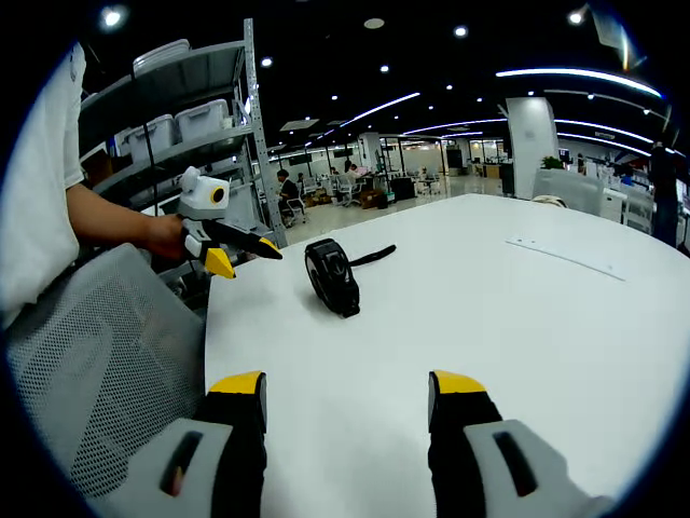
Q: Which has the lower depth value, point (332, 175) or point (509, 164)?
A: point (509, 164)
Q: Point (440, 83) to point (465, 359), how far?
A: 17.0 feet
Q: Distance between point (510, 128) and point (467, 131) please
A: 5.4 feet
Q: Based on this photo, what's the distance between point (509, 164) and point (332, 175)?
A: 14.4 feet
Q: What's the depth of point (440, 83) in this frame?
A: 10.6 feet
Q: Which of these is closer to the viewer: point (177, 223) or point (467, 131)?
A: point (177, 223)
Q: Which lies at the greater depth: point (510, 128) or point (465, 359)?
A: point (510, 128)
